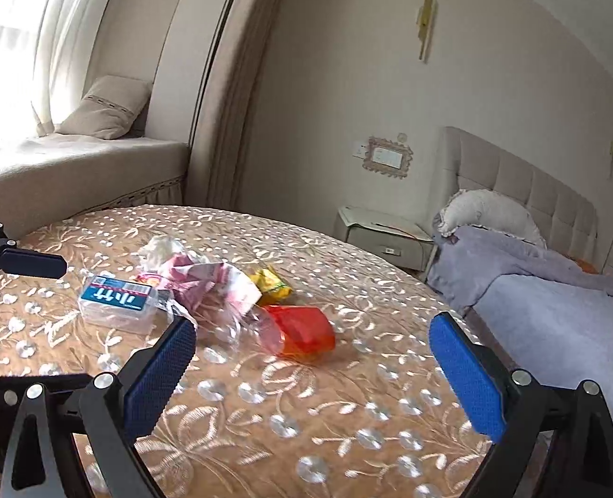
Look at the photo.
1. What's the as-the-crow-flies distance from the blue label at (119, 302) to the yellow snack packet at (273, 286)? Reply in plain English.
Around 188 millimeters.
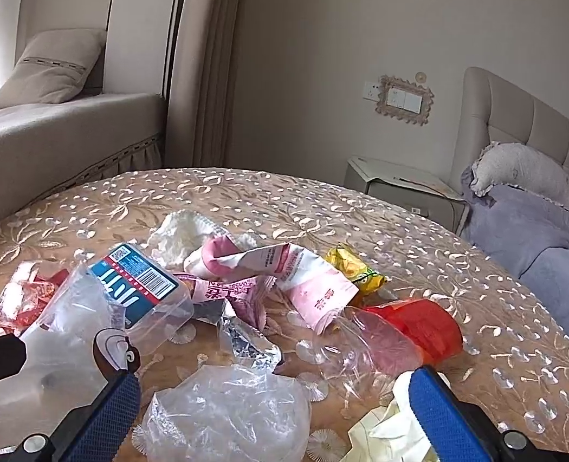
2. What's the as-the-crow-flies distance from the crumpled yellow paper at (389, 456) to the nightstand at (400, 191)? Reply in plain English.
Around 1208 millimeters.
